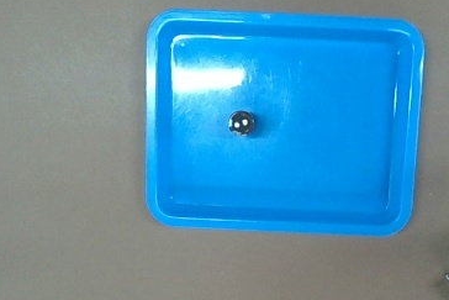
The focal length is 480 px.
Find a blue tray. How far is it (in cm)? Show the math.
Position in the image: (328, 88)
Edges: (147, 116), (417, 128)
Apparent size = √((417 - 147)² + (128 - 116)²) = 270 px
Actual size ≈ 33.1 cm
Depth = focal length · actual size / apparent size = 480 · 33.1 / 270 = 58.8 cm
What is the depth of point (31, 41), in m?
0.593
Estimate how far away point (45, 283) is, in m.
0.643
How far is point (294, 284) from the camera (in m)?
0.647
